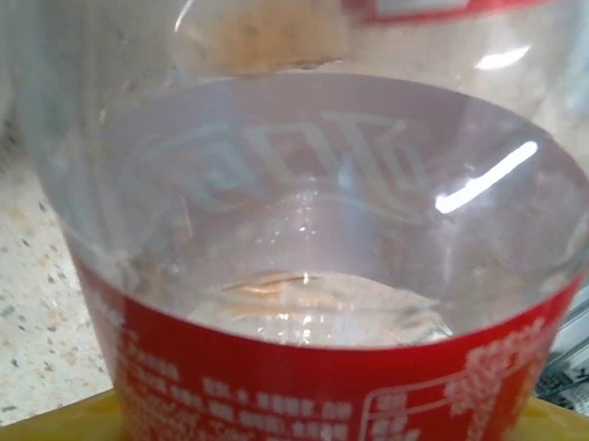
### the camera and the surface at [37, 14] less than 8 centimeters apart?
No.

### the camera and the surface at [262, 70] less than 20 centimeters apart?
Yes.

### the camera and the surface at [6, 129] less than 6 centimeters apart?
No.

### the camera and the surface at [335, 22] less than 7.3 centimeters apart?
No.

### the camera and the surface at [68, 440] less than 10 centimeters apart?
Yes.

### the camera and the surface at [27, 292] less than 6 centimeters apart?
No.

